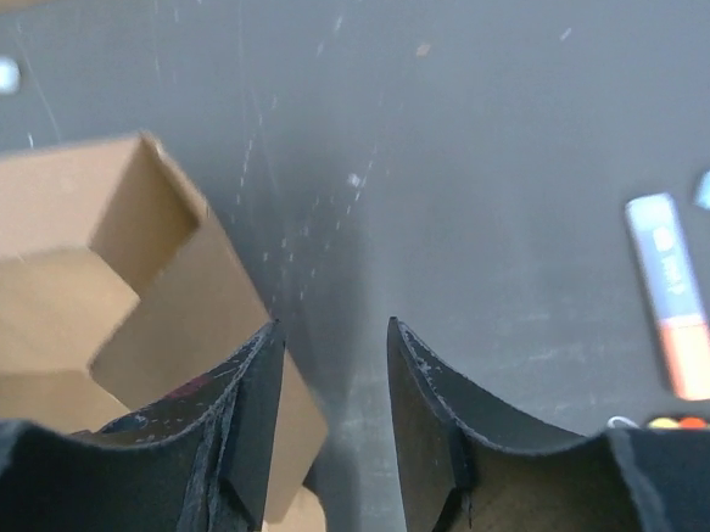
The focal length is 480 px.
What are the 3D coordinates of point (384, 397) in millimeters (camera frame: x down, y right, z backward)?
(84, 19, -305)

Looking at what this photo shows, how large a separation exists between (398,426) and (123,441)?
2.82 inches

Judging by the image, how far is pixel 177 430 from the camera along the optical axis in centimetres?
7.1

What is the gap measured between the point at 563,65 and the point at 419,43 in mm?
98

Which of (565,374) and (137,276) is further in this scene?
(565,374)

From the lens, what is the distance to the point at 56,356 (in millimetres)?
329

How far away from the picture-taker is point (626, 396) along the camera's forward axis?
0.282 m

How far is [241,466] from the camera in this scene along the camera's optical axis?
0.083 meters

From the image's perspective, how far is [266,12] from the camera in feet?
1.184

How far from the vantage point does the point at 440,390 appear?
0.092 meters

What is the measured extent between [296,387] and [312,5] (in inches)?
11.08

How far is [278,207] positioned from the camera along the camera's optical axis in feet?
1.102

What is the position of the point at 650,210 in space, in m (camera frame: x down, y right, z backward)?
(-0.034, 0.177, -0.286)

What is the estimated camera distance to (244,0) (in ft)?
1.201

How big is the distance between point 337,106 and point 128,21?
19.7 centimetres

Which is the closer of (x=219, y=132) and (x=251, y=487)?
(x=251, y=487)

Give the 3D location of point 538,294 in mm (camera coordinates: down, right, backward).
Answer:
(17, 115, -299)

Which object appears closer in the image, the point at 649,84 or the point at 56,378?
the point at 649,84

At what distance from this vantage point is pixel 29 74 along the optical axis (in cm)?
39.1

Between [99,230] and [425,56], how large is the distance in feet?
0.852

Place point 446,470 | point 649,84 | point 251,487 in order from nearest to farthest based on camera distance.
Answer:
point 446,470
point 251,487
point 649,84

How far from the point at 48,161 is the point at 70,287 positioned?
0.111m

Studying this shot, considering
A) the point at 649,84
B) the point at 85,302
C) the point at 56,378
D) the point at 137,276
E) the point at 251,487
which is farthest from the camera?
the point at 56,378
